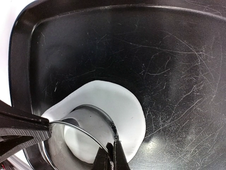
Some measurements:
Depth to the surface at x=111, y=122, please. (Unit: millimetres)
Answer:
It's roughly 105 mm from the lens.
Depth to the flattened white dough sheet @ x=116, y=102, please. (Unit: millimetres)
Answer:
It's roughly 102 mm from the lens.
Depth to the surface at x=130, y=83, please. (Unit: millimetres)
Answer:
It's roughly 93 mm from the lens.
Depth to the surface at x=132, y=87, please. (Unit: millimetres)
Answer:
It's roughly 93 mm from the lens.
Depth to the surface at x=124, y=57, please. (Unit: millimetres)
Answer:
It's roughly 91 mm from the lens.
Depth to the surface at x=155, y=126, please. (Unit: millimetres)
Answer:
It's roughly 92 mm from the lens.
